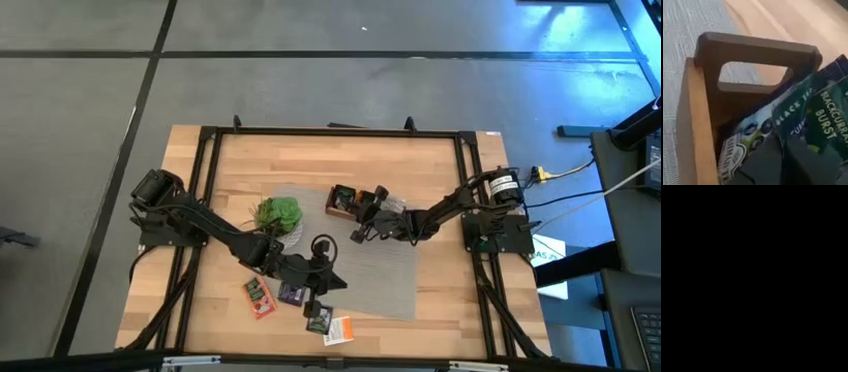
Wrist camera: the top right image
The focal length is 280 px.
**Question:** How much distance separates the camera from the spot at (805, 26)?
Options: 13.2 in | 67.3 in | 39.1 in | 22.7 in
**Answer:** 13.2 in

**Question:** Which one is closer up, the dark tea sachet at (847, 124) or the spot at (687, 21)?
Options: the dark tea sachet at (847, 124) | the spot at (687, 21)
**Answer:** the dark tea sachet at (847, 124)

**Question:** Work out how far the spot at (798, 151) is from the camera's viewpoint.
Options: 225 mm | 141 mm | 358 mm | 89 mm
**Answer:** 89 mm

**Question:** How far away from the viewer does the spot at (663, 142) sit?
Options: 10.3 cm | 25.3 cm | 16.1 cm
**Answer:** 16.1 cm

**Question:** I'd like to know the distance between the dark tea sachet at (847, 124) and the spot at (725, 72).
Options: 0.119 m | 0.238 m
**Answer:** 0.119 m

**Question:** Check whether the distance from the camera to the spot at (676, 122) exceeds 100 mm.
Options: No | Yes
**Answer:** Yes

